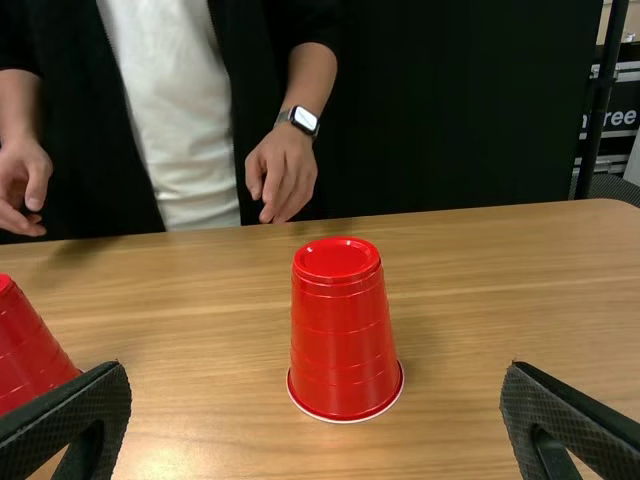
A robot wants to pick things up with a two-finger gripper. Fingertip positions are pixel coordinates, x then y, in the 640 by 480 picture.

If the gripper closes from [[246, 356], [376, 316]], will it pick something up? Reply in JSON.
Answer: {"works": false, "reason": "finger_hits_object"}

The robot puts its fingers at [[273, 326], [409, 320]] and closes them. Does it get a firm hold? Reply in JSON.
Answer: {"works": false, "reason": "slips"}

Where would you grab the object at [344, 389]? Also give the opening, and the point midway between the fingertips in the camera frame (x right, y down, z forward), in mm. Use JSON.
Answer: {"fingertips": [[277, 303], [400, 294]], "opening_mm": 86, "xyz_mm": [17, 40, 272]}

